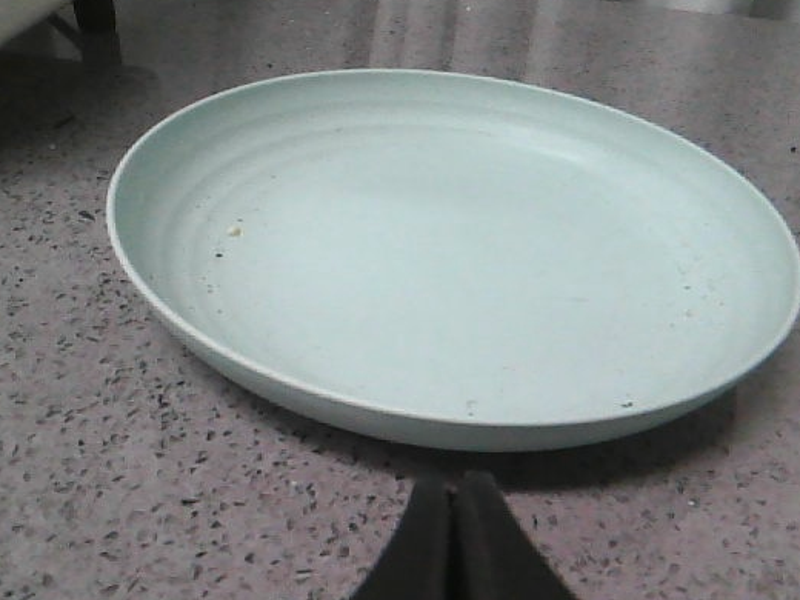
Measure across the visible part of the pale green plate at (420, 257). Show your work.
Actual size ≈ 18.6 cm
Edges: (109, 215), (798, 307)
Apparent size = √((798 - 109)² + (307 - 215)²) = 695 px
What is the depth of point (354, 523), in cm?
16.8
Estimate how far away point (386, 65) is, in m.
0.403
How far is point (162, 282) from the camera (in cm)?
21.2
